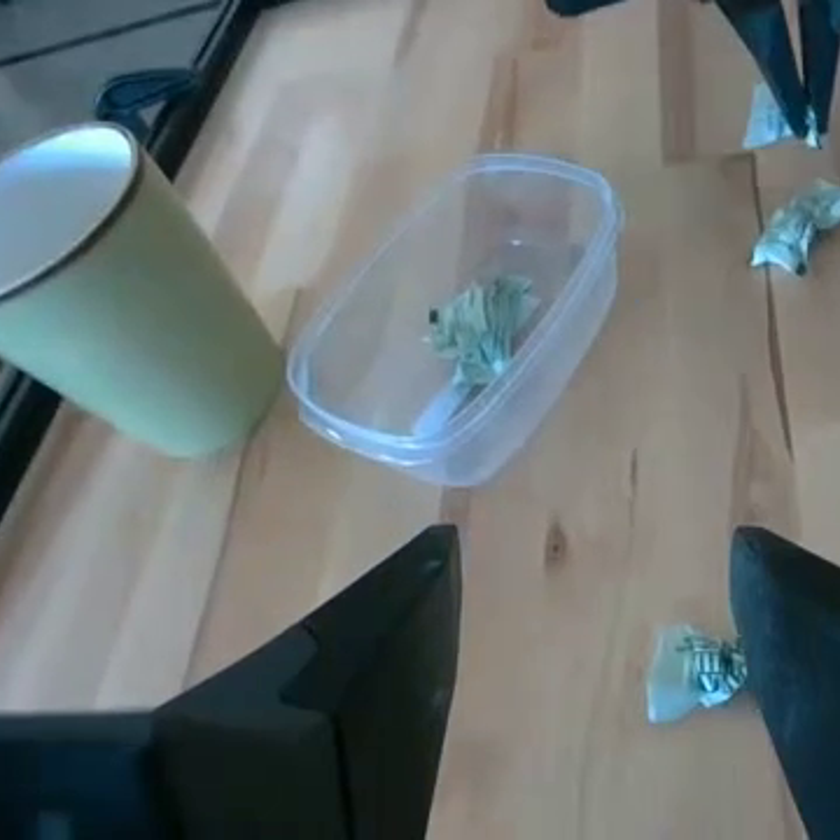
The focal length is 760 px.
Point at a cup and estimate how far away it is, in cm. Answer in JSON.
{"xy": [82, 295], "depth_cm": 25.8}
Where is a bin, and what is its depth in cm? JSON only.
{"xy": [474, 257], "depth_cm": 35.9}
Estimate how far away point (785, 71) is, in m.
0.299
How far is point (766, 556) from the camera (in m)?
0.094
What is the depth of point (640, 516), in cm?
26.8
